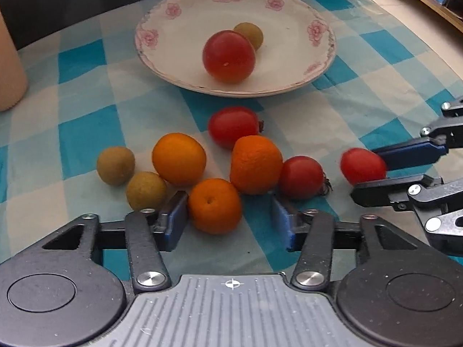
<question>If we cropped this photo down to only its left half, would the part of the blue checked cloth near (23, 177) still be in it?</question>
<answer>yes</answer>
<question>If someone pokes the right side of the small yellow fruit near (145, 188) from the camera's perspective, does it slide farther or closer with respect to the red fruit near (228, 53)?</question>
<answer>farther</answer>
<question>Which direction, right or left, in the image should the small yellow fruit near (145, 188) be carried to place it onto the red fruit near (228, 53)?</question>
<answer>right</answer>
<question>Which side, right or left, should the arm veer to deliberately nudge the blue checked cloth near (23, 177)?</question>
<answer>left</answer>
